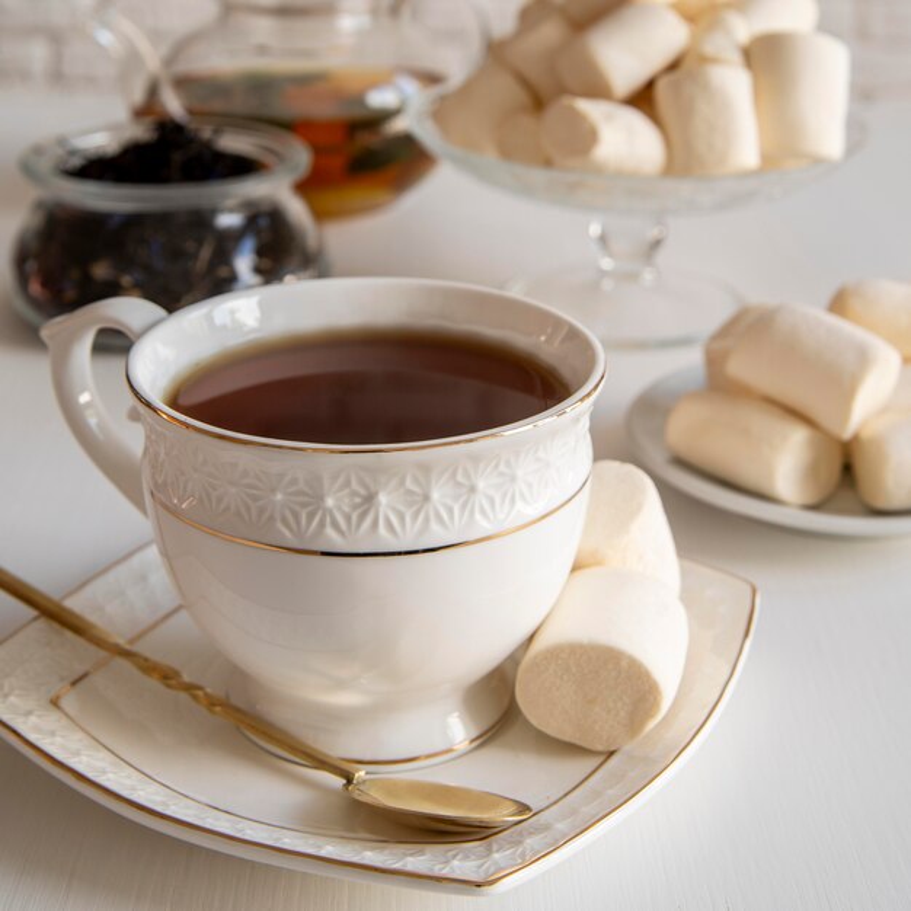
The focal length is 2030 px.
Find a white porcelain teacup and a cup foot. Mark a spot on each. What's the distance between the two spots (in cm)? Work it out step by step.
White porcelain teacup: at (348, 523), depth ≈ 34.7 cm
Cup foot: at (389, 722), depth ≈ 37.9 cm
Difference in the image plane ≈ 3.9 cm
Depth difference = 37.9 - 34.7 = 3.2 cm
Distance = sqrt(difference in the image plane^2 + depth difference^2) = sqrt(3.9^2 + 3.2^2) = 5.0 cm
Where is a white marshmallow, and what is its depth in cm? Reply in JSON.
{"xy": [604, 659], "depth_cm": 37.2}
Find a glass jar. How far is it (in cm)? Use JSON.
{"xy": [162, 226], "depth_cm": 56.5}
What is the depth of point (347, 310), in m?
0.41
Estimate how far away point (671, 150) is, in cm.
57.7
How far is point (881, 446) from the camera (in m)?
0.46
